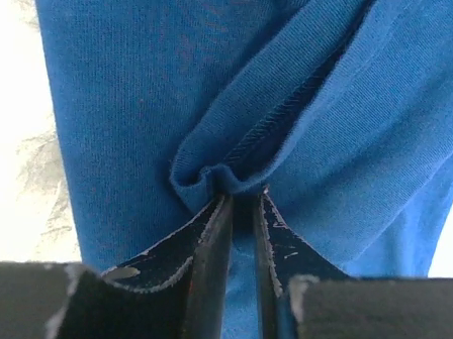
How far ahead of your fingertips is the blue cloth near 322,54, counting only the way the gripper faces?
0.9 in
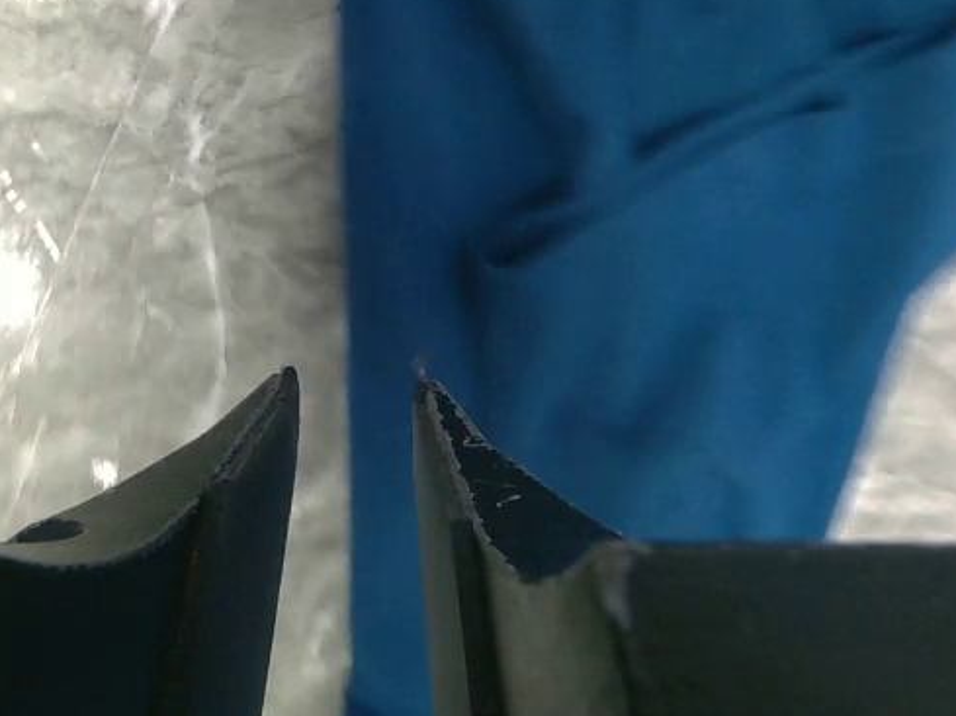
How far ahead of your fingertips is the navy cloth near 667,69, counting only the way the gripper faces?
3.2 in
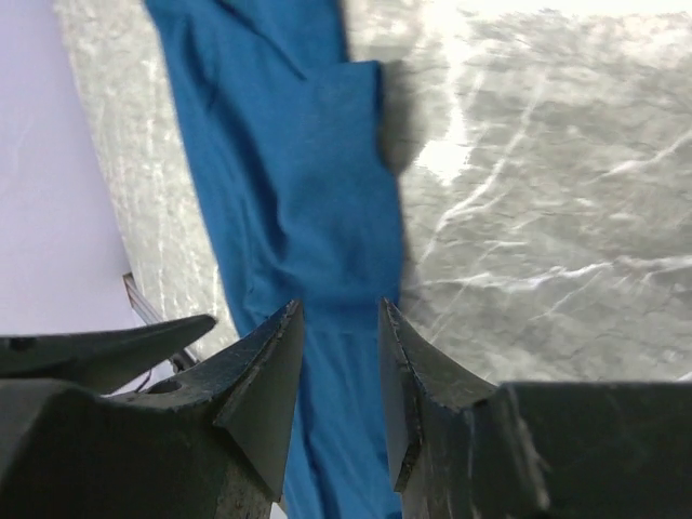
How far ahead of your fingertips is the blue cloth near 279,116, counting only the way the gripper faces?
5.3 in
